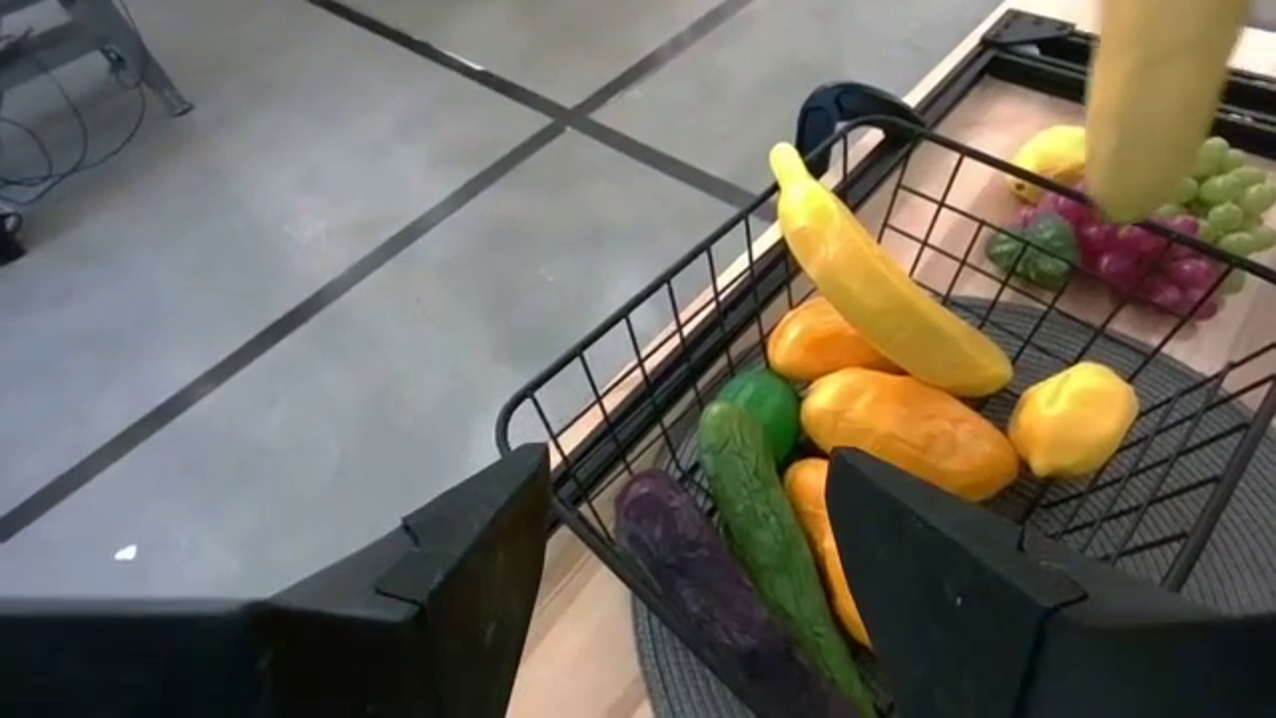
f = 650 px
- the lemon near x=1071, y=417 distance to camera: 30.7 cm
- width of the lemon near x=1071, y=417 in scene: 6.2 cm
